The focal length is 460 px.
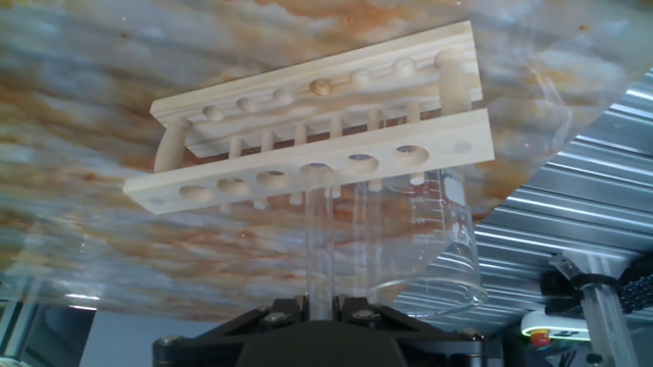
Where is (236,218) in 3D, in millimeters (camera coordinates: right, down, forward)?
(-105, 44, 517)

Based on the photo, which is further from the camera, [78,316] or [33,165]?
[78,316]

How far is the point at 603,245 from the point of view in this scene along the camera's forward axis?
543mm

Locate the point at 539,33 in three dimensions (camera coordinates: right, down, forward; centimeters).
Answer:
(13.1, -9.1, 28.9)

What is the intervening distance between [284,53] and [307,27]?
1.09 inches

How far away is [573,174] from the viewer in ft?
1.380

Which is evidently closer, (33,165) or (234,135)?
(234,135)

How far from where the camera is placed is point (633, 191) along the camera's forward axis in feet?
1.446

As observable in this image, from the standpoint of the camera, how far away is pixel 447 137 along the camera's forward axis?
0.810ft

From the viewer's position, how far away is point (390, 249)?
1.136 ft

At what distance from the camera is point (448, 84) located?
0.277m

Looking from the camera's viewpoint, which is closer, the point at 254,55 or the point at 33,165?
the point at 254,55

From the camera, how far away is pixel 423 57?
0.293m

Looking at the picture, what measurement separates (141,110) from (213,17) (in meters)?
0.119

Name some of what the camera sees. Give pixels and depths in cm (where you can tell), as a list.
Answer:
- thin clear glass test tube (318, 240)
- pale wooden test tube rack (317, 121): 35.0 cm
- squat clear glass beaker (440, 243)

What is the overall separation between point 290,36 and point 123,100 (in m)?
0.149

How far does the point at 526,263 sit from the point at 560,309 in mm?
152

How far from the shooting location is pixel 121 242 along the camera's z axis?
583 millimetres
